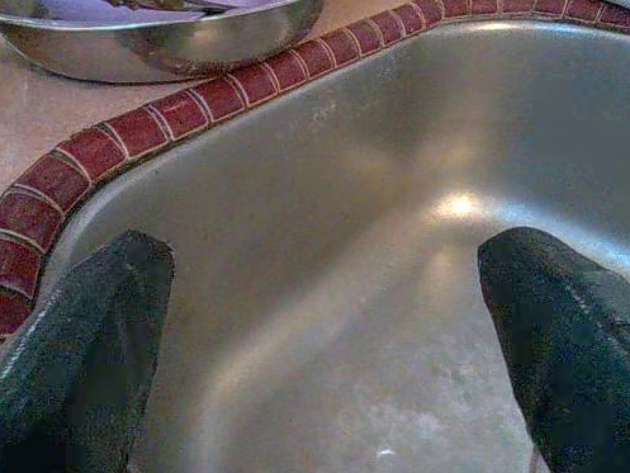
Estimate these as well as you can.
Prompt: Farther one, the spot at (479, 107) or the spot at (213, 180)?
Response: the spot at (479, 107)

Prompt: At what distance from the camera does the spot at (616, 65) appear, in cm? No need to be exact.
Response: 27 cm

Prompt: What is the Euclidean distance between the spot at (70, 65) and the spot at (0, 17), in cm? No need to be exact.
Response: 3 cm

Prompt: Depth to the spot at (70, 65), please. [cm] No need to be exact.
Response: 19 cm

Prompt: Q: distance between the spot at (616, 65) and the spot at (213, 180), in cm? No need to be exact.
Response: 22 cm

